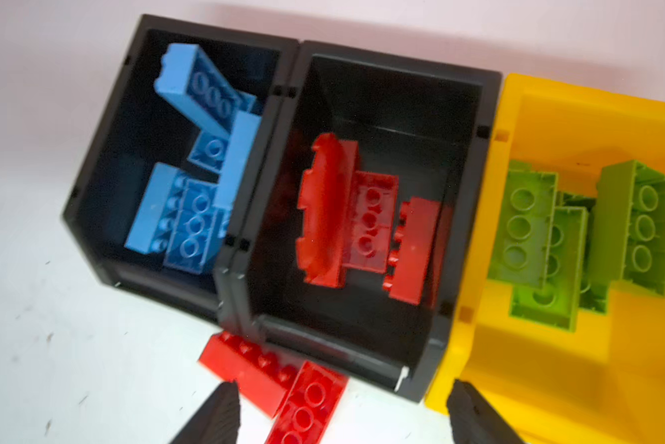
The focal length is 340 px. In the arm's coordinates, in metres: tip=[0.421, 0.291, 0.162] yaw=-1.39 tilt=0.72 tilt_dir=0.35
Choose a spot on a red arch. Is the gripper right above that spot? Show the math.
Red arch: at (321, 216)
Spot straight below the gripper: (374, 349)
Error right in the image ≈ -0.031 m
Error up in the image ≈ 0.072 m
Image right, in the arm's axes = (cos(yaw), sin(yaw)) = (cos(-1.39), sin(-1.39)) = (0.180, -0.984)
Image up, in the arm's axes = (-sin(yaw), cos(yaw)) = (0.984, 0.180)
Move = error right * image right + error up * image up = -0.031 * (0.180, -0.984) + 0.072 * (0.984, 0.180) = (0.065, 0.043) m
Target = tip + move = (0.421, 0.291) + (0.065, 0.043) = (0.486, 0.334) m
Length of the move = sqrt(0.065^2 + 0.043^2) = 0.078 m
Lined up (within 0.02 m)? 0.078 >= 0.02, so no
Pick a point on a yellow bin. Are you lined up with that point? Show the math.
Yellow bin: at (658, 378)
Spot straight below the gripper: (374, 349)
Error right in the image ≈ 0.147 m
Error up in the image ≈ -0.009 m
Image right, in the arm's axes = (cos(yaw), sin(yaw)) = (cos(-1.39), sin(-1.39)) = (0.180, -0.984)
Image up, in the arm's axes = (-sin(yaw), cos(yaw)) = (0.984, 0.180)
Move = error right * image right + error up * image up = 0.147 * (0.180, -0.984) + (-0.009) * (0.984, 0.180) = (0.018, -0.146) m
Target = tip + move = (0.421, 0.291) + (0.018, -0.146) = (0.439, 0.145) m
Length of the move = sqrt(0.018^2 + (-0.146)^2) = 0.147 m
Lined up (within 0.02 m)? 0.147 >= 0.02, so no
